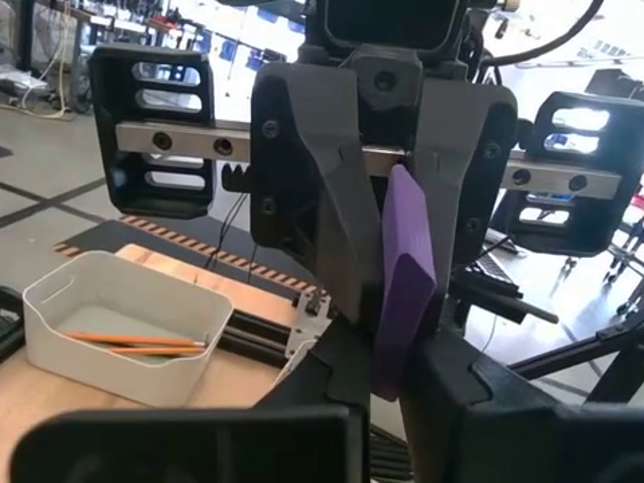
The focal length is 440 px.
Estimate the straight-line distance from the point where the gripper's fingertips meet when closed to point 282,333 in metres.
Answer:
0.55

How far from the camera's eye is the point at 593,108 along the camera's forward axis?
0.463 feet

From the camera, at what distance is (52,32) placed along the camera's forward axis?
4024mm

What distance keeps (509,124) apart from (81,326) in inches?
21.76

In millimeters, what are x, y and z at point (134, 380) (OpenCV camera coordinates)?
(-195, 145, 459)

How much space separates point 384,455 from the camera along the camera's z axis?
0.50m

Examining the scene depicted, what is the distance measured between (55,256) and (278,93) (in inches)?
92.22

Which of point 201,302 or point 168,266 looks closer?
point 201,302

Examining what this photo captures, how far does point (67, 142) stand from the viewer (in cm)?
339.8

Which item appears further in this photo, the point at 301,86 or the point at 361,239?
the point at 301,86

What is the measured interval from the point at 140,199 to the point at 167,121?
3.2 cm

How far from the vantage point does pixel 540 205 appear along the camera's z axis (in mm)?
166

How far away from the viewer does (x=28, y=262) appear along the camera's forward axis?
2.01m

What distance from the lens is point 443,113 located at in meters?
0.12

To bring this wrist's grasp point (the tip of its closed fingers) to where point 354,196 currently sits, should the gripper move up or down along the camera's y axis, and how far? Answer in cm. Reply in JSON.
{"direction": "up", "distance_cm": 3.0}

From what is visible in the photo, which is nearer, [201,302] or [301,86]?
[301,86]

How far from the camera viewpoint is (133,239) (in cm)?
246.6

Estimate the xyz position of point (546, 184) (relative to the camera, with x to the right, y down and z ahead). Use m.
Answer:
(0.080, -0.020, 0.150)

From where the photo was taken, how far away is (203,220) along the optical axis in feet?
9.72

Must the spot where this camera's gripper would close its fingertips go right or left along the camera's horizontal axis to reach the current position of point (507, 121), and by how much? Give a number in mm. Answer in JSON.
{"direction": "right", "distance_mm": 42}

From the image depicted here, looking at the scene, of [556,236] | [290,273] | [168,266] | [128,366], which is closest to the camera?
[556,236]

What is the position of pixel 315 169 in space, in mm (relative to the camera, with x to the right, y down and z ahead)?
(-1, -18, 111)

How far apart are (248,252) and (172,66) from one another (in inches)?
103.39

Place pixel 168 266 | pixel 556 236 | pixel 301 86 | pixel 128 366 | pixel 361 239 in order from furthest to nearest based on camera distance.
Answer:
pixel 168 266, pixel 128 366, pixel 556 236, pixel 301 86, pixel 361 239

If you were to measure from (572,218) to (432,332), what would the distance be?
11.6cm

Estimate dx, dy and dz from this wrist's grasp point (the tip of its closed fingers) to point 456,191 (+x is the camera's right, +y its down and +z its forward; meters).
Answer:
(0.019, -0.033, 0.000)
